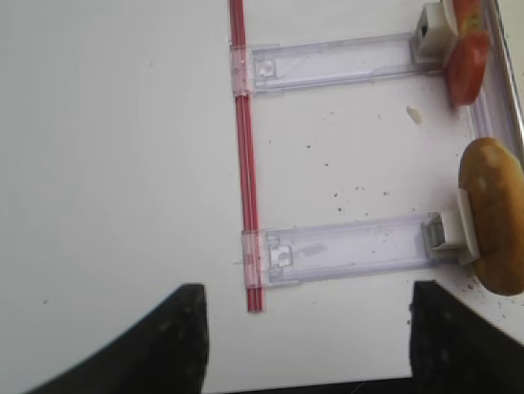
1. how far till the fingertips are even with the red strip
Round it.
23cm
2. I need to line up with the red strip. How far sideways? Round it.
left by 4cm
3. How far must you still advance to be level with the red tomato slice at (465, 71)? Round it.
20cm
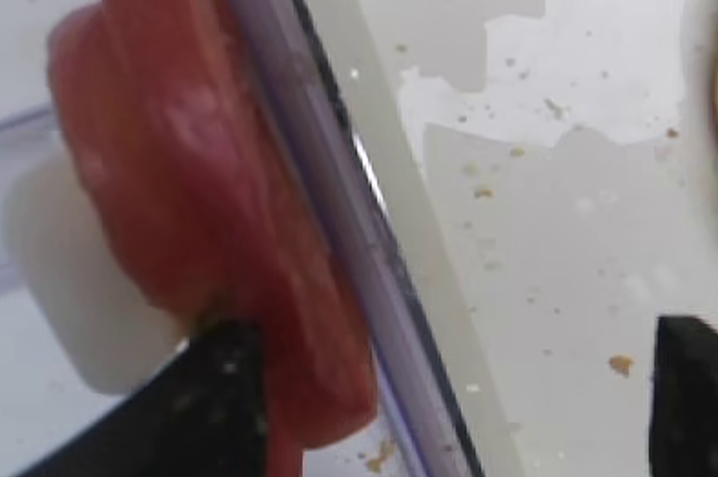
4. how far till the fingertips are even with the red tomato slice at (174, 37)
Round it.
2cm
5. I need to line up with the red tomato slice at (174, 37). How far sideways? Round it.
left by 4cm
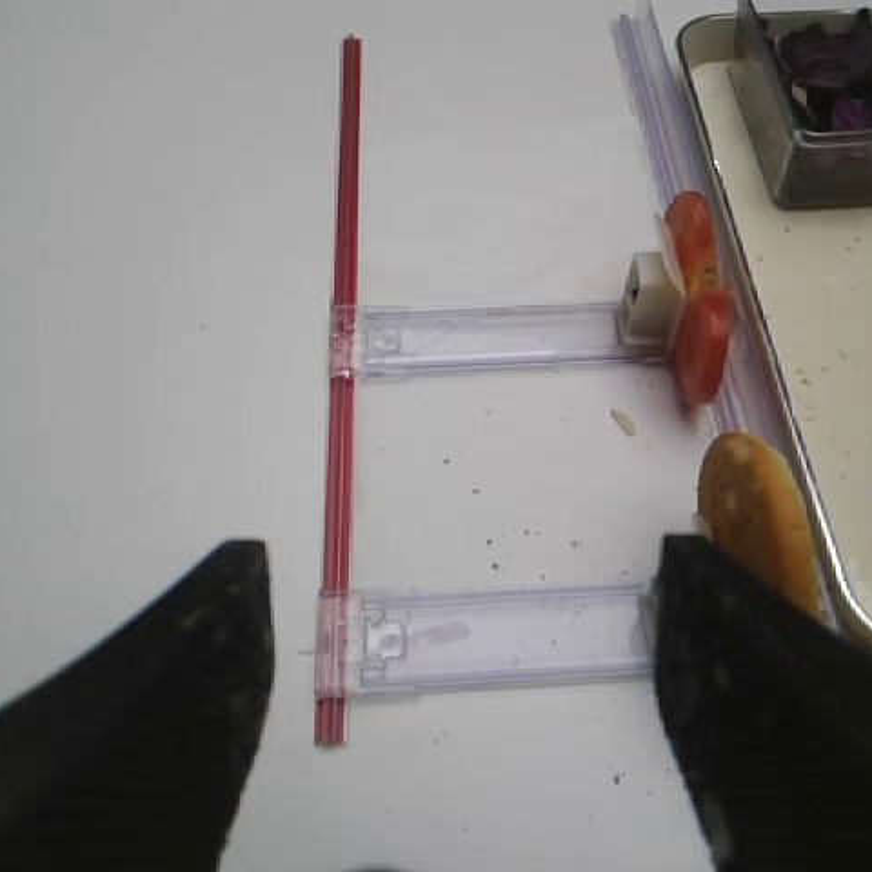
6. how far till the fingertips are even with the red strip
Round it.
27cm
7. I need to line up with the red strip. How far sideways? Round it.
left by 5cm
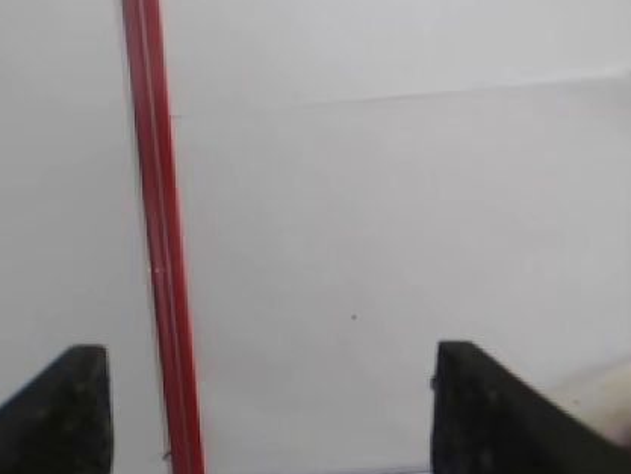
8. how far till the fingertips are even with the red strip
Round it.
11cm
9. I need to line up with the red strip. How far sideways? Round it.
left by 3cm
